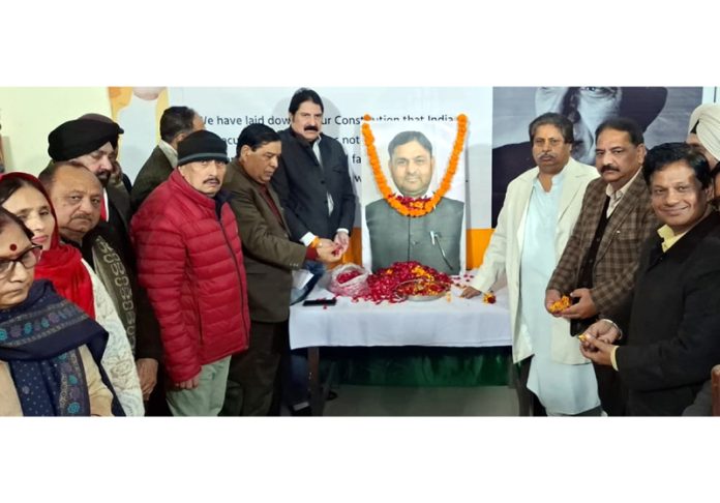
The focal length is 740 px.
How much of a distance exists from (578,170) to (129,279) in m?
1.86

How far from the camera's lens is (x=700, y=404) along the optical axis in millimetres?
2900

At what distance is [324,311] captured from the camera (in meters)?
3.09

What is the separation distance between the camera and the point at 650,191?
2885mm

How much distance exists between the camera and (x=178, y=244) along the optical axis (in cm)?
293

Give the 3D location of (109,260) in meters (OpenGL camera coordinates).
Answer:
(-0.97, -0.03, -2.87)

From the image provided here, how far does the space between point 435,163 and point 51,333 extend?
1.63 m

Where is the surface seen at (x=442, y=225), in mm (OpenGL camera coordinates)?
(346, 111, -3107)

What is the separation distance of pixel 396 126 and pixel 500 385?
1.18m

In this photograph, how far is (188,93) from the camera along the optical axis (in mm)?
3010

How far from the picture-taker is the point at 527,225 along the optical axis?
3055mm

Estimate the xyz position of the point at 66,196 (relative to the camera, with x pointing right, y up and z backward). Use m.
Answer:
(-1.11, 0.21, -2.80)

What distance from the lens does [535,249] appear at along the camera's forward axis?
3.05 m

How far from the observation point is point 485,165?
306 centimetres

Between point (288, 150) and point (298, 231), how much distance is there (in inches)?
13.2

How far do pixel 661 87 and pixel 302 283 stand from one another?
166 cm

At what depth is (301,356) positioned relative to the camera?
311cm

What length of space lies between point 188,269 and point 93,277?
0.36m
